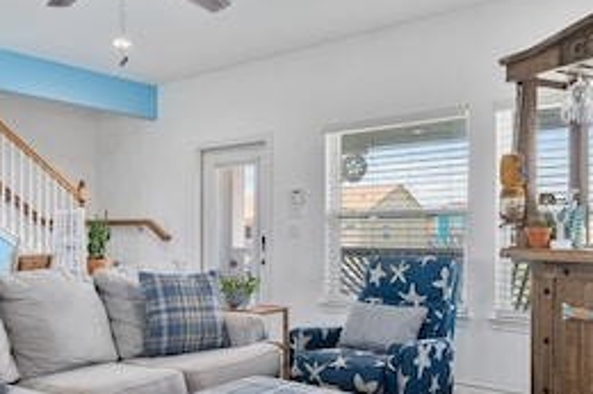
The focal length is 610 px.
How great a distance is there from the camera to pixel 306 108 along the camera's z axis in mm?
5392

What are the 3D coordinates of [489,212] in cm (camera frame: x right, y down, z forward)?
(132, 13, 439)

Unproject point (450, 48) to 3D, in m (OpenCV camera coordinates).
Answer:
(1.08, -1.05, 4.60)

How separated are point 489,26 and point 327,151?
61.4 inches

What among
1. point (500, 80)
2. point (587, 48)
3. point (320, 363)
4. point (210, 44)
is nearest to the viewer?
point (587, 48)

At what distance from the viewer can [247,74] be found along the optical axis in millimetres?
5844

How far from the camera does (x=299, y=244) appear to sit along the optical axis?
5.38 m

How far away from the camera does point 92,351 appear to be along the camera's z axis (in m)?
3.10

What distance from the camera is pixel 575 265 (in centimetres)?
286

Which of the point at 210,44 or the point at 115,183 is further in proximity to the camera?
the point at 115,183

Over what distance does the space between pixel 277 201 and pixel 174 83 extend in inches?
75.0

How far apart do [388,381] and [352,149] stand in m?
2.25

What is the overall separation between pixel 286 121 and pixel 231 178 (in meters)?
0.99

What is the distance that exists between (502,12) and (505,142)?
0.87 meters

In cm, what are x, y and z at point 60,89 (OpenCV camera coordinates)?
(-223, -99, 558)

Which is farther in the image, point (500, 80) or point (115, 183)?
point (115, 183)

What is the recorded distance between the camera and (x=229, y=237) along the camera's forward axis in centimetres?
610

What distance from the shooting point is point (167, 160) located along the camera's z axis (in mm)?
6511

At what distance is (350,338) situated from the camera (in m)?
4.04

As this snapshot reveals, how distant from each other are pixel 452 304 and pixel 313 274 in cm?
155

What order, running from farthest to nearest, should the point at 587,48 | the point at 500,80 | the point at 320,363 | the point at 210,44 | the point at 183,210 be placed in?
the point at 183,210, the point at 210,44, the point at 500,80, the point at 320,363, the point at 587,48

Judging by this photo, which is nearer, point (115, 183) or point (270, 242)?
point (270, 242)

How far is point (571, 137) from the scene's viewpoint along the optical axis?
4026 mm
